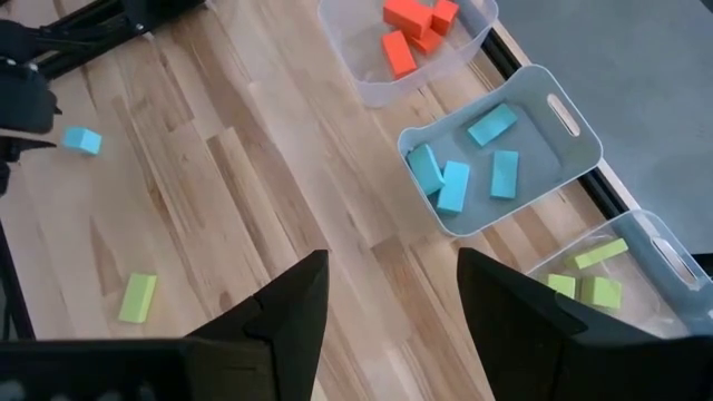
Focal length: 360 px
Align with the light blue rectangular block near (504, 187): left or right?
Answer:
Right, that's it.
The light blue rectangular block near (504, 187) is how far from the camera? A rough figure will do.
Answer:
It's roughly 18 in from the lens.
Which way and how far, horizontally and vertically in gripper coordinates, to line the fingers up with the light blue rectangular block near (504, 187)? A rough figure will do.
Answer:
Move the gripper 6 in to the right and 3 in down.
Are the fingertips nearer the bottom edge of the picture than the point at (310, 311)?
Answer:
No.
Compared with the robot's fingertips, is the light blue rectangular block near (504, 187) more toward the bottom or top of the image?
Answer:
The light blue rectangular block near (504, 187) is closer to the top edge than the robot's fingertips.
